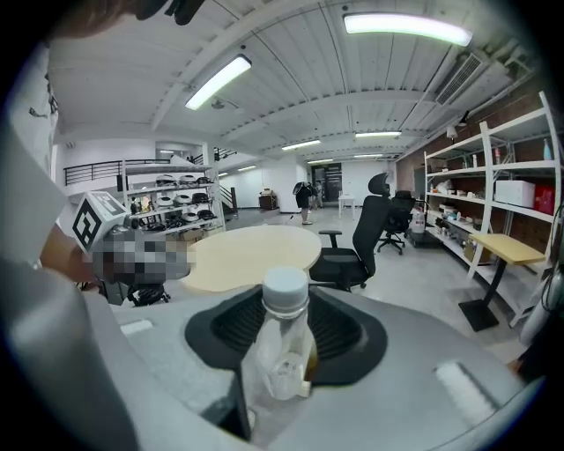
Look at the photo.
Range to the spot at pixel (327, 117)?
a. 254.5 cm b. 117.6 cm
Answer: a
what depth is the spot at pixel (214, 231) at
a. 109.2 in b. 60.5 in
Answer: a
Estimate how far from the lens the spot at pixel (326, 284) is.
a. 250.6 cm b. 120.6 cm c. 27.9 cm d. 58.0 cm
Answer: b
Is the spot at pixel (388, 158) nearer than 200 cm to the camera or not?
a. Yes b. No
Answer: b
